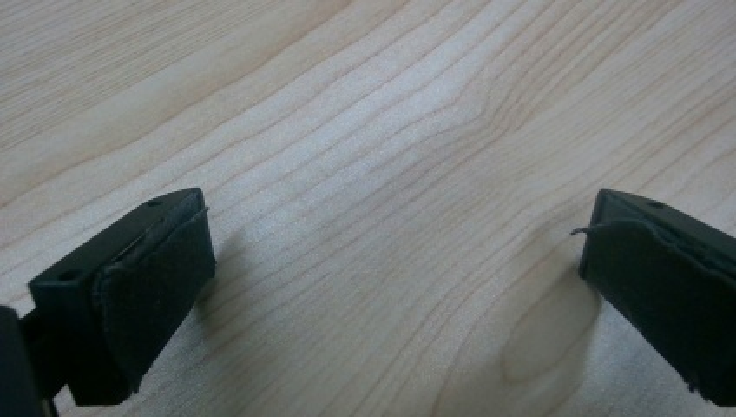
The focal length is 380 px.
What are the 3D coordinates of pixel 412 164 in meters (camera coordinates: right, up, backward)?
(0.012, 0.013, -0.107)

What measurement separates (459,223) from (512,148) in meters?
0.029

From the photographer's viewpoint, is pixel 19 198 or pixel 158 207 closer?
pixel 158 207

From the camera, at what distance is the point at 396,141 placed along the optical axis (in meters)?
0.109

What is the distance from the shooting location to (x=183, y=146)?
10.8 centimetres

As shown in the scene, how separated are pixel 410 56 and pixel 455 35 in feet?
0.059

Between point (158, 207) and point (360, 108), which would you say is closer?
point (158, 207)

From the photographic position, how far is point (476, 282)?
0.309ft

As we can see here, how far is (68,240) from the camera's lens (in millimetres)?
97

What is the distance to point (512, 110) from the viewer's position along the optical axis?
0.114 meters

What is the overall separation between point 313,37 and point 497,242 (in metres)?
0.087

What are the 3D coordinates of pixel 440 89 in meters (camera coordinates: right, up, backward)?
(0.022, 0.037, -0.117)

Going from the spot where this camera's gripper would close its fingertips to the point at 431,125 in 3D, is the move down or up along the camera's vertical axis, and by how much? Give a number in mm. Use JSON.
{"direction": "up", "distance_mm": 26}

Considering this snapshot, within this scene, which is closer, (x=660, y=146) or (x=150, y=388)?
(x=150, y=388)

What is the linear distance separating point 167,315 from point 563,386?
0.281 ft

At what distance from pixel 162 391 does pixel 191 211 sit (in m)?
0.042

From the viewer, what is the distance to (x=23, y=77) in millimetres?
116

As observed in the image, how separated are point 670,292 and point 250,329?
0.085 metres

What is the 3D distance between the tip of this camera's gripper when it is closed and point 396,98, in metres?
0.036

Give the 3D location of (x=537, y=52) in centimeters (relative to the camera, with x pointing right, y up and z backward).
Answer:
(5.5, 5.1, -12.3)

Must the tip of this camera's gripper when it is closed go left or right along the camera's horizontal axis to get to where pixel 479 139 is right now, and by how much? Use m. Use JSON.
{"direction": "right", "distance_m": 0.023}

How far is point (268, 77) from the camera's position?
0.385 ft

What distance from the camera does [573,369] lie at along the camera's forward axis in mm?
87

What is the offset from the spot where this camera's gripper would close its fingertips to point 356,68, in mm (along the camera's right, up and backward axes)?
(-14, 46, -8)

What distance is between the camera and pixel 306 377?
8.6 centimetres
